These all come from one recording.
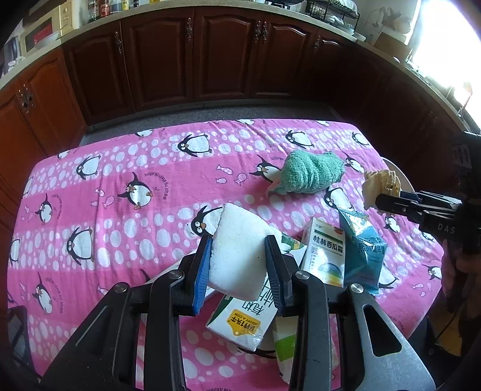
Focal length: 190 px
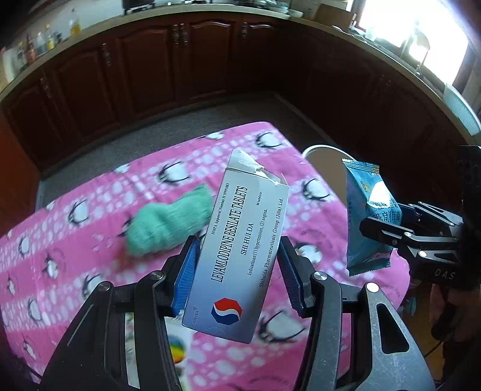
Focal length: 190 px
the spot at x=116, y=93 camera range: 79 centimeters
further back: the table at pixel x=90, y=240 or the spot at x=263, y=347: the table at pixel x=90, y=240
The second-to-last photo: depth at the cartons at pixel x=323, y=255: 18 centimeters
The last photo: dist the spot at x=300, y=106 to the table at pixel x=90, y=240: 151 centimeters
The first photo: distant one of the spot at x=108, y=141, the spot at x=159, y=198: the spot at x=108, y=141
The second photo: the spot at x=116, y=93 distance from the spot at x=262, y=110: 106 centimeters
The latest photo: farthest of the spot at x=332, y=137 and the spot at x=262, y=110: the spot at x=262, y=110
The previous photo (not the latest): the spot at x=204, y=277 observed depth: 8 centimeters
